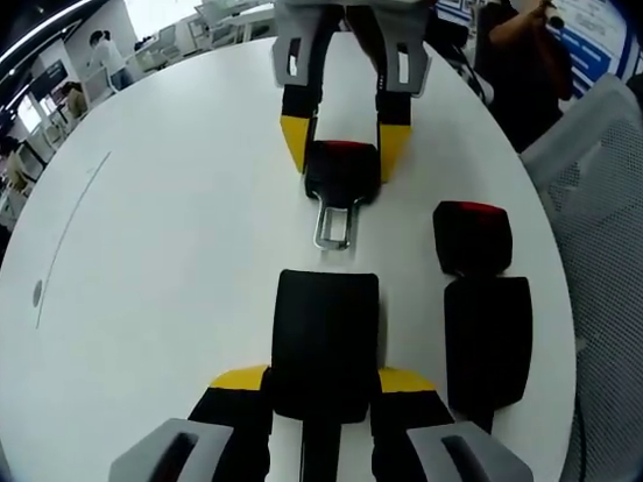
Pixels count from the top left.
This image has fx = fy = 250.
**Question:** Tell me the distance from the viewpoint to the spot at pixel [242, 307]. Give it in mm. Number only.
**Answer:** 145

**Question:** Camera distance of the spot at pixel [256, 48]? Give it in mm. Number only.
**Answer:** 413

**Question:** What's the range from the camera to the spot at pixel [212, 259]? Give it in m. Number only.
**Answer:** 0.163

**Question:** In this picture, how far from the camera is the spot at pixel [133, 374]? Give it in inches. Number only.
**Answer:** 4.8

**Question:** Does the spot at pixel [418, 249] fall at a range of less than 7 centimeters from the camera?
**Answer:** no

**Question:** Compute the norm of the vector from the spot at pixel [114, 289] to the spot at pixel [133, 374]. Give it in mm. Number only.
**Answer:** 76

